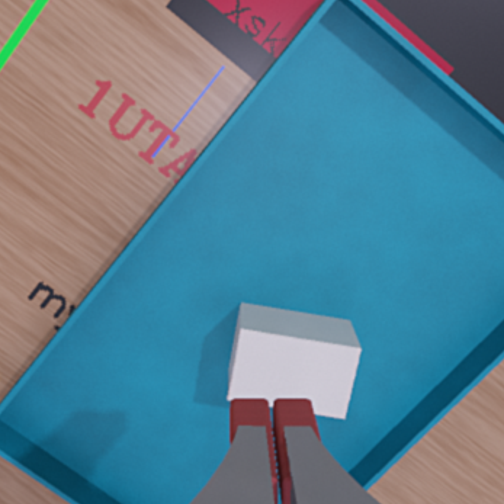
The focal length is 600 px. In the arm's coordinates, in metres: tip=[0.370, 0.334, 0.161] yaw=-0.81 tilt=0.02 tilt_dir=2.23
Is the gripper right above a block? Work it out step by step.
Block: at (294, 358)
Going straight down, the gripper lands at: (260, 271)
Gap right in the picture ≈ 0.011 m
Gap up in the picture ≈ -0.024 m
Picture right, in the arm's axes = (cos(yaw), sin(yaw)) = (cos(-0.81), sin(-0.81)) = (0.689, -0.724)
Picture up, in the arm's axes = (-sin(yaw), cos(yaw)) = (0.724, 0.689)
Move = gap right * picture right + gap up * picture up = 0.011 * (0.689, -0.724) + (-0.024) * (0.724, 0.689) = (-0.010, -0.024) m
Target = tip + move = (0.370, 0.334) + (-0.010, -0.024) = (0.360, 0.310) m
Distance to move = sqrt((-0.010)^2 + (-0.024)^2) = 0.026 m
Lined up (within 0.02 m)? 0.026 >= 0.02, so no
